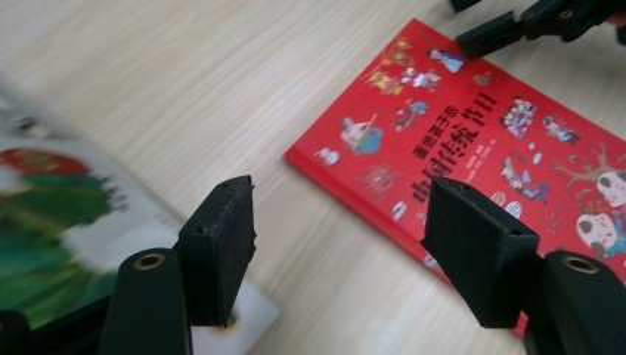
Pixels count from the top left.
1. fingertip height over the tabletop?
10.5cm.
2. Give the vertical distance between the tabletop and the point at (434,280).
0.0cm.
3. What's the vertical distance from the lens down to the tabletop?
21.2cm.
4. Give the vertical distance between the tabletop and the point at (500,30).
4.7cm.
